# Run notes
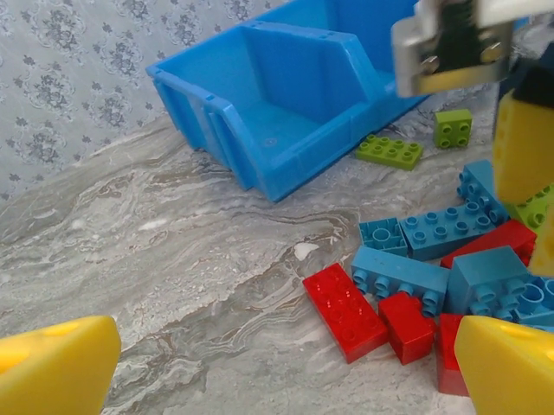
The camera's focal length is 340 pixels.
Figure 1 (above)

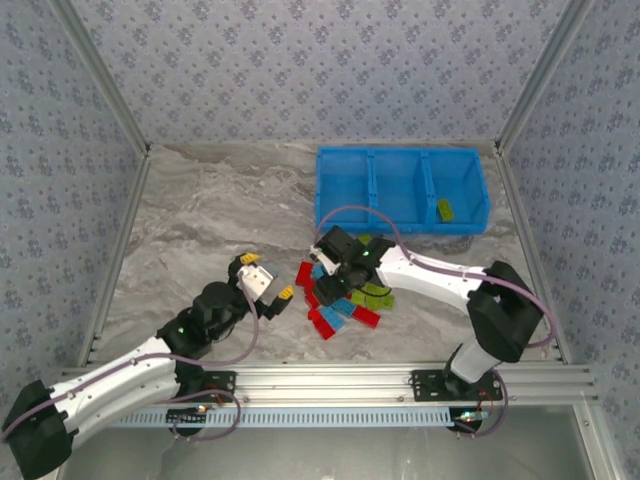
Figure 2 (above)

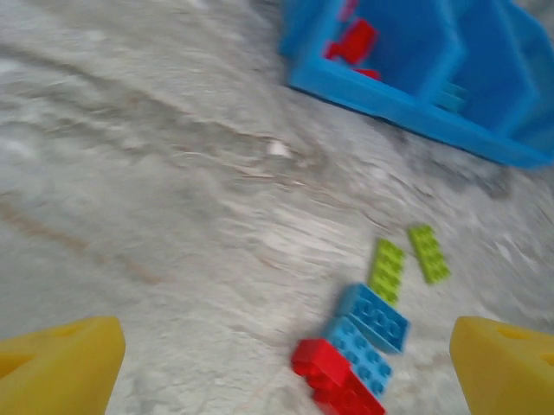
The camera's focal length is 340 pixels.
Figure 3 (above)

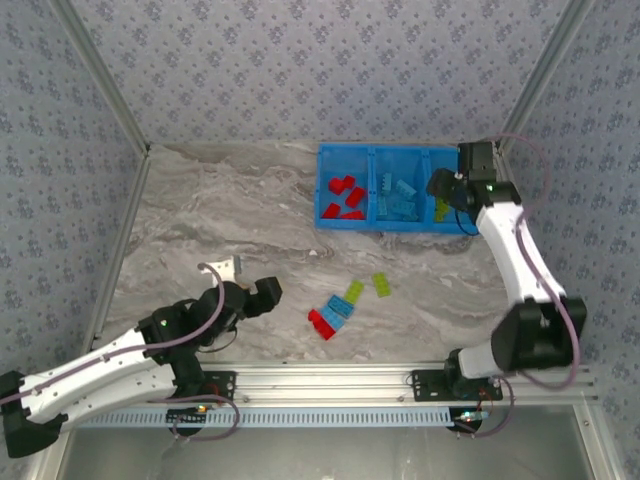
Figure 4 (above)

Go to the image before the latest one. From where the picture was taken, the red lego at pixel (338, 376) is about 24.1 centimetres away.
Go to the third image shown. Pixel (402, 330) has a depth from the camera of 30.1 centimetres.
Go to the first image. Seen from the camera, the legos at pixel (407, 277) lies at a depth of 22.6 centimetres.
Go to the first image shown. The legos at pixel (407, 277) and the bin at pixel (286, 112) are 32.0 centimetres apart.
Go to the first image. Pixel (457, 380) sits 18.4 centimetres from the camera.
